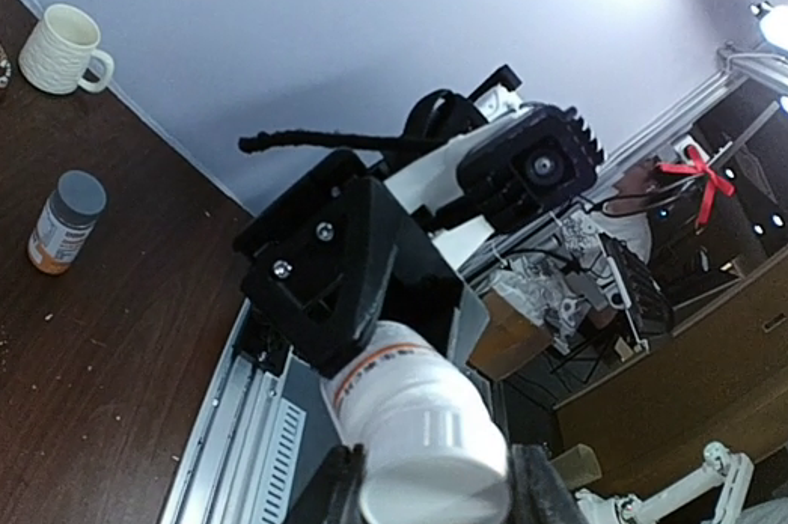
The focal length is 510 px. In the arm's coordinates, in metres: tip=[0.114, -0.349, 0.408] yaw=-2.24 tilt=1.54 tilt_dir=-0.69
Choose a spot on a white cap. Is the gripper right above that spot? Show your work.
White cap: at (434, 494)
Where the gripper would land: (434, 471)
Offset right in the picture ~ -0.007 m
Offset up in the picture ~ -0.012 m
Picture right, in the arm's axes = (cos(yaw), sin(yaw)) = (cos(-2.24), sin(-2.24)) = (-0.620, -0.784)
Picture up, in the arm's axes = (-sin(yaw), cos(yaw)) = (0.784, -0.620)
Move = offset right * picture right + offset up * picture up = -0.007 * (-0.620, -0.784) + (-0.012) * (0.784, -0.620) = (-0.005, 0.013) m
Target = tip + move = (0.114, -0.349) + (-0.005, 0.013) = (0.109, -0.336) m
Length of the move = sqrt((-0.005)**2 + 0.013**2) = 0.014 m
Lined up (within 0.02 m)? 0.014 < 0.02, so yes
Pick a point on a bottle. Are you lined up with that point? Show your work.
Bottle: at (76, 202)
Where the gripper would land: (434, 471)
Offset right in the picture ~ -0.171 m
Offset up in the picture ~ 0.277 m
Picture right, in the arm's axes = (cos(yaw), sin(yaw)) = (cos(-2.24), sin(-2.24)) = (-0.620, -0.784)
Picture up, in the arm's axes = (-sin(yaw), cos(yaw)) = (0.784, -0.620)
Move = offset right * picture right + offset up * picture up = -0.171 * (-0.620, -0.784) + 0.277 * (0.784, -0.620) = (0.323, -0.038) m
Target = tip + move = (0.114, -0.349) + (0.323, -0.038) = (0.437, -0.387) m
Length of the move = sqrt(0.323**2 + (-0.038)**2) = 0.325 m
Lined up (within 0.02 m)? 0.325 >= 0.02, so no
